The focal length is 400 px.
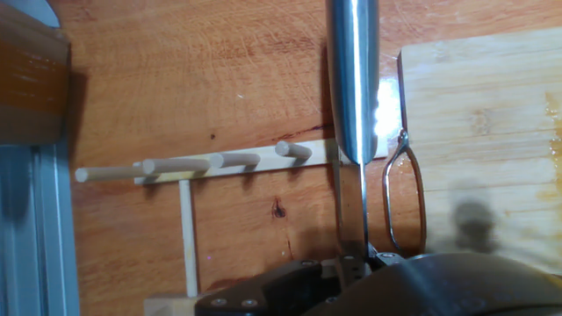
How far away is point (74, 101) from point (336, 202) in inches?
10.14

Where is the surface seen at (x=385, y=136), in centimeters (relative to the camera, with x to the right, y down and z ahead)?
(8.0, -1.9, 32.1)

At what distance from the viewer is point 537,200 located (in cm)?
28.6

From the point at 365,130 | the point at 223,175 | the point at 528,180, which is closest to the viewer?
the point at 365,130

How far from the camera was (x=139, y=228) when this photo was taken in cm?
35.4

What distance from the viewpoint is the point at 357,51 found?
189 millimetres

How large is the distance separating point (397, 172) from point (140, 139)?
0.226 metres

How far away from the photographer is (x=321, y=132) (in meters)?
0.331

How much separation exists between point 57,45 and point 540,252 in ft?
1.396

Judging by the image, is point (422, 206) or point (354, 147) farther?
point (422, 206)

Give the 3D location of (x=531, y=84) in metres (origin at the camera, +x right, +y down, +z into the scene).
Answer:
(0.178, -0.055, 0.290)

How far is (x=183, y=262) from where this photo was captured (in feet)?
1.136

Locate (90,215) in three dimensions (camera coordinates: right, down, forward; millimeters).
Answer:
(-179, 51, 362)

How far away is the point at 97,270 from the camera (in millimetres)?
359

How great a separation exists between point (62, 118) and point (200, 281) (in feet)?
0.641

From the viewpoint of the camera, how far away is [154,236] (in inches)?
13.84

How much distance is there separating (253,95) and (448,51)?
0.519ft

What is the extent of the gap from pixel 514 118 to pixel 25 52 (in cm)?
37.8

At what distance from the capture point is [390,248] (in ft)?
1.041

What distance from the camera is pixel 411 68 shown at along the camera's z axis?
30.4cm

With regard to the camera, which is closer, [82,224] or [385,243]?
[385,243]

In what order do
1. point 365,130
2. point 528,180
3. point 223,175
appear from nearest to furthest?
point 365,130, point 528,180, point 223,175

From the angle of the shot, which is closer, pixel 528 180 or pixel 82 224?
pixel 528 180
